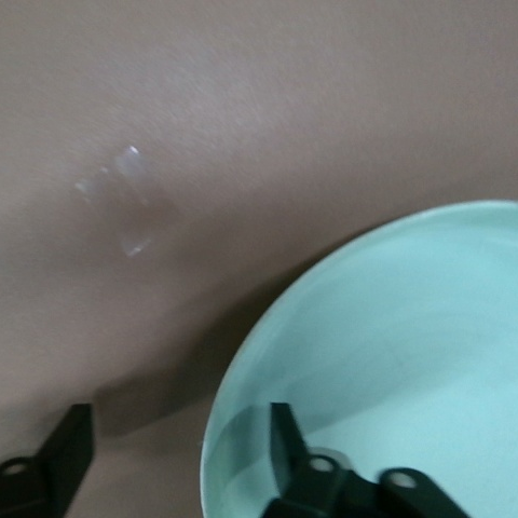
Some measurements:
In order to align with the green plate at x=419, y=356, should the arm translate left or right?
right
